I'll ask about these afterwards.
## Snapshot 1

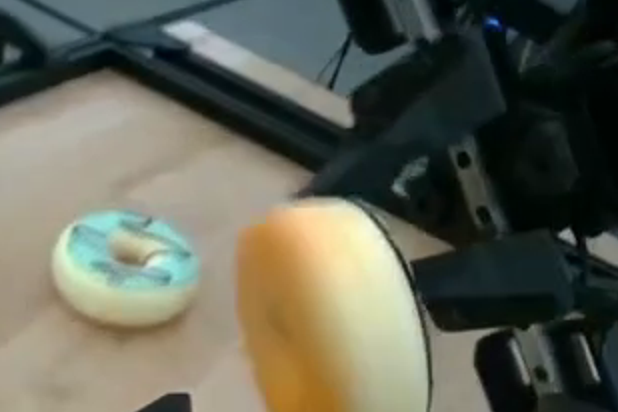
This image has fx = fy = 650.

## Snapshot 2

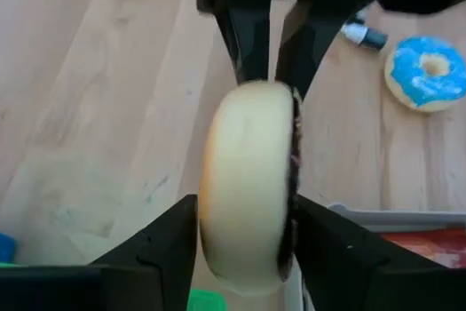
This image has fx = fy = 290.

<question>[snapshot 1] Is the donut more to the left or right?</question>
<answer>left</answer>
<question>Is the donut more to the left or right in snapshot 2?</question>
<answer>right</answer>
